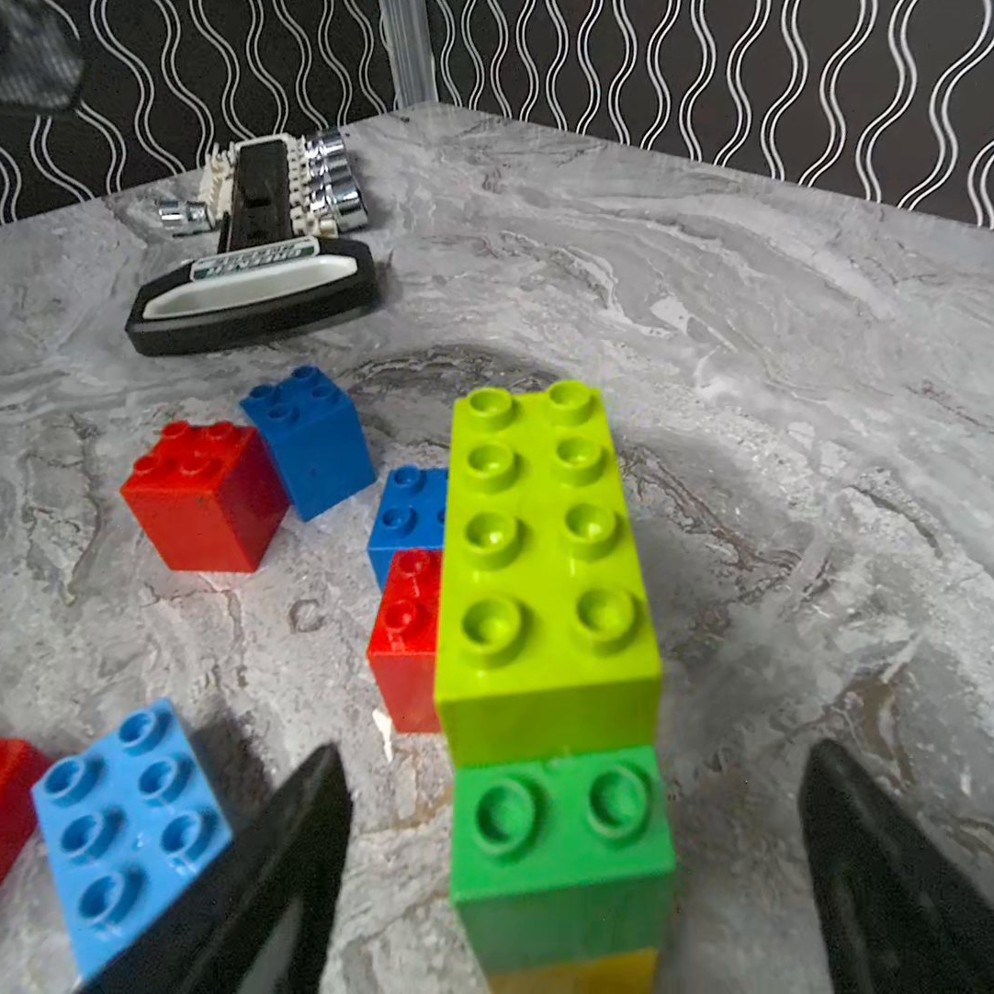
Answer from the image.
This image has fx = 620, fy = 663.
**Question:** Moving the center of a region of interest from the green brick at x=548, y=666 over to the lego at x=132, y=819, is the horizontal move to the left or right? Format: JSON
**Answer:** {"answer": "left"}

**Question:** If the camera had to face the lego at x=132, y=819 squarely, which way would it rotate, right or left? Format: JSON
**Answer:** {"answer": "left"}

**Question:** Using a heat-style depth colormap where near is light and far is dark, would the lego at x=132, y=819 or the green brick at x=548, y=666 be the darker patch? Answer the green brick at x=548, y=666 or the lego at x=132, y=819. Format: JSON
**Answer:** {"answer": "the lego"}

